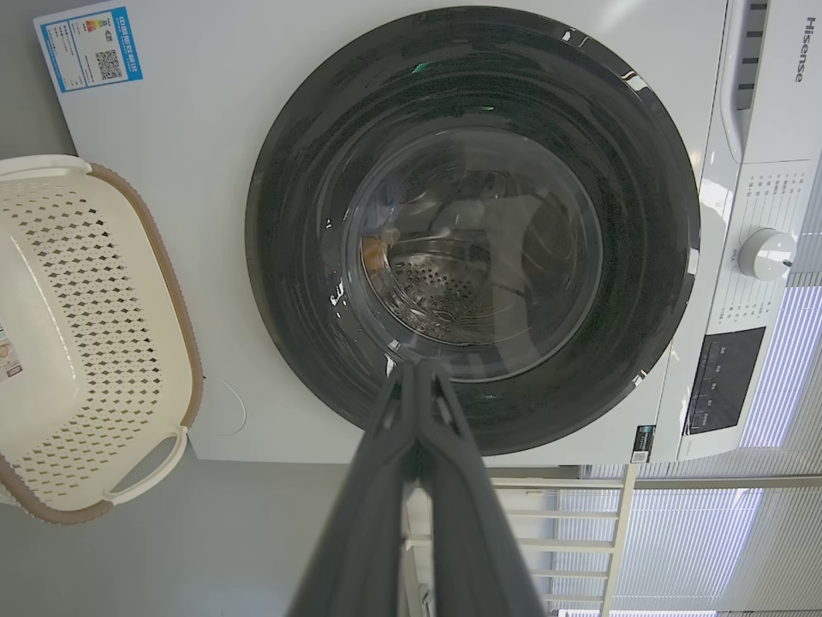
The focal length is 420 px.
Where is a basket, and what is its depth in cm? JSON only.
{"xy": [50, 388], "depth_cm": 41.2}
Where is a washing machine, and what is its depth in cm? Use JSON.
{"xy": [484, 187], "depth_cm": 44.0}
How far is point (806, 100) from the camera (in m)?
0.366
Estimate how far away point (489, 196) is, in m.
0.444
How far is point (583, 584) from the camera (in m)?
1.496
